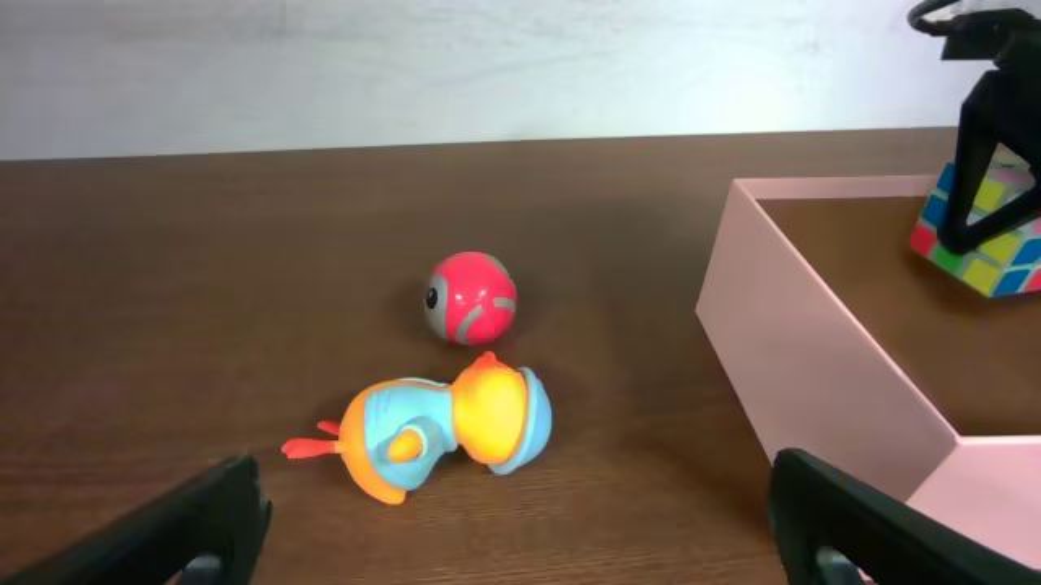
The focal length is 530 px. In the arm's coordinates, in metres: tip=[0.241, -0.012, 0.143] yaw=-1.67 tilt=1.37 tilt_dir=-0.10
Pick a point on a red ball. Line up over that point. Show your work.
Red ball: at (472, 299)
Spot straight below the gripper: below the image
Error right in the image ~ -0.029 m
Error up in the image ~ 0.188 m
Image right, in the arm's axes = (cos(yaw), sin(yaw)) = (cos(-1.67), sin(-1.67)) = (-0.099, -0.995)
Image up, in the arm's axes = (-sin(yaw), cos(yaw)) = (0.995, -0.099)
Move = error right * image right + error up * image up = -0.029 * (-0.099, -0.995) + 0.188 * (0.995, -0.099) = (0.190, 0.010) m
Target = tip + move = (0.241, -0.012) + (0.190, 0.010) = (0.431, -0.002) m
Length of the move = sqrt(0.190**2 + 0.010**2) = 0.190 m
Lined up already (within 0.02 m)? 0.190 >= 0.02, so no
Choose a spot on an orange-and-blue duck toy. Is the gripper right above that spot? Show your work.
Orange-and-blue duck toy: at (439, 431)
Spot straight below the gripper: below the image
Error right in the image ~ -0.036 m
Error up in the image ~ 0.098 m
Image right, in the arm's axes = (cos(yaw), sin(yaw)) = (cos(-1.67), sin(-1.67)) = (-0.099, -0.995)
Image up, in the arm's axes = (-sin(yaw), cos(yaw)) = (0.995, -0.099)
Move = error right * image right + error up * image up = -0.036 * (-0.099, -0.995) + 0.098 * (0.995, -0.099) = (0.101, 0.026) m
Target = tip + move = (0.241, -0.012) + (0.101, 0.026) = (0.342, 0.014) m
Length of the move = sqrt(0.101**2 + 0.026**2) = 0.104 m
Lined up (within 0.02 m)? 0.104 >= 0.02, so no
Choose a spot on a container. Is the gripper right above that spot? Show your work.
Container: at (814, 358)
Spot straight below the gripper: below the image
Error right in the image ~ 0.133 m
Error up in the image ~ 0.117 m
Image right, in the arm's axes = (cos(yaw), sin(yaw)) = (cos(-1.67), sin(-1.67)) = (-0.099, -0.995)
Image up, in the arm's axes = (-sin(yaw), cos(yaw)) = (0.995, -0.099)
Move = error right * image right + error up * image up = 0.133 * (-0.099, -0.995) + 0.117 * (0.995, -0.099) = (0.103, -0.144) m
Target = tip + move = (0.241, -0.012) + (0.103, -0.144) = (0.344, -0.156) m
Length of the move = sqrt(0.103**2 + (-0.144)**2) = 0.177 m
Lined up (within 0.02 m)? 0.177 >= 0.02, so no
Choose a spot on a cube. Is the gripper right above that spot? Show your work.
Cube: at (980, 273)
Spot straight below the gripper: below the image
Error right in the image ~ 0.255 m
Error up in the image ~ 0.183 m
Image right, in the arm's axes = (cos(yaw), sin(yaw)) = (cos(-1.67), sin(-1.67)) = (-0.099, -0.995)
Image up, in the arm's axes = (-sin(yaw), cos(yaw)) = (0.995, -0.099)
Move = error right * image right + error up * image up = 0.255 * (-0.099, -0.995) + 0.183 * (0.995, -0.099) = (0.157, -0.272) m
Target = tip + move = (0.241, -0.012) + (0.157, -0.272) = (0.398, -0.284) m
Length of the move = sqrt(0.157**2 + (-0.272)**2) = 0.314 m
Lined up (within 0.02 m)? 0.314 >= 0.02, so no
